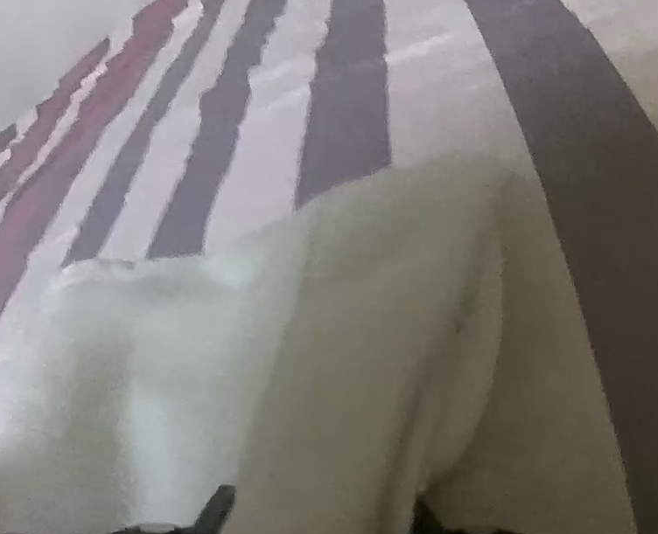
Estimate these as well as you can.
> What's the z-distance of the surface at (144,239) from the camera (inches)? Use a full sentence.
Measured from the camera, the surface at (144,239) is 15 in away.
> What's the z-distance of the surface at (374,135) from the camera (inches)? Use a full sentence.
Measured from the camera, the surface at (374,135) is 12 in away.
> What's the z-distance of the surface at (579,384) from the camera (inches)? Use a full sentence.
Measured from the camera, the surface at (579,384) is 6 in away.
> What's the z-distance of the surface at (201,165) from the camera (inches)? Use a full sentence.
Measured from the camera, the surface at (201,165) is 16 in away.
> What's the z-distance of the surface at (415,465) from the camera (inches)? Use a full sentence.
Measured from the camera, the surface at (415,465) is 5 in away.
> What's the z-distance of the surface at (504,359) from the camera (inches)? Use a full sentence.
Measured from the camera, the surface at (504,359) is 7 in away.
